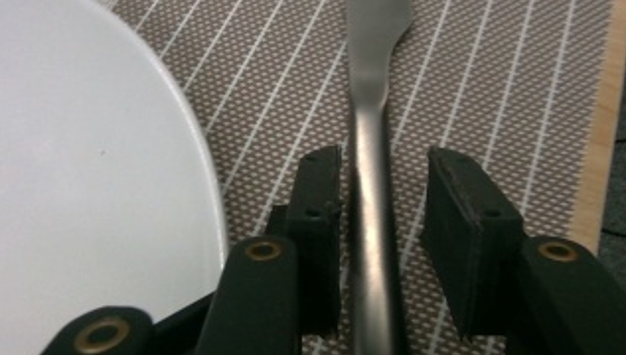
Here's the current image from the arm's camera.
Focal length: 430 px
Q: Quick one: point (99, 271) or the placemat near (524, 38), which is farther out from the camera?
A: The placemat near (524, 38) is the farther one.
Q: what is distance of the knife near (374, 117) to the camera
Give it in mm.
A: 120 millimeters.
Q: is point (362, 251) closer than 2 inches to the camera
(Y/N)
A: N
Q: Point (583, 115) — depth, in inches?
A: Its depth is about 4.7 inches.
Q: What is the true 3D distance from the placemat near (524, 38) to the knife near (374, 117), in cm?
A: Around 5.7 centimeters, point to point.
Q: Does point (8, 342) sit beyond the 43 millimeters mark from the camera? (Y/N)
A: Y
